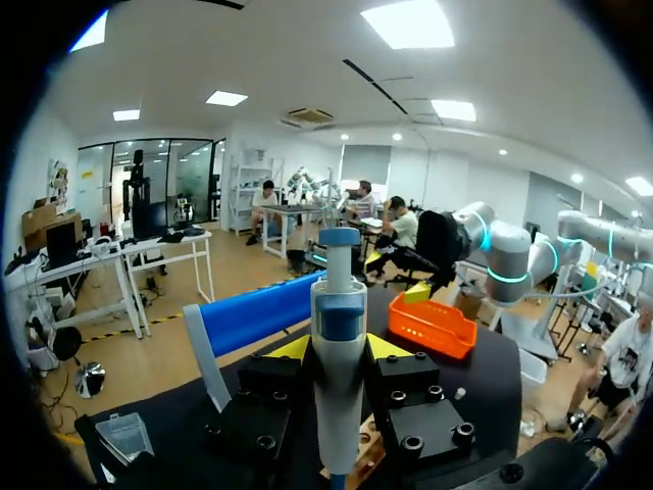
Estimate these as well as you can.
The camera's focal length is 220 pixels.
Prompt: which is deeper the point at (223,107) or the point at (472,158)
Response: The point at (472,158)

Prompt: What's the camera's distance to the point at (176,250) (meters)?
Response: 2.91 metres

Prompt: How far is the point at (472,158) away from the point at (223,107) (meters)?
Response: 5.47 metres

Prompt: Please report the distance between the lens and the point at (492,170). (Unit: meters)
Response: 3.83 metres

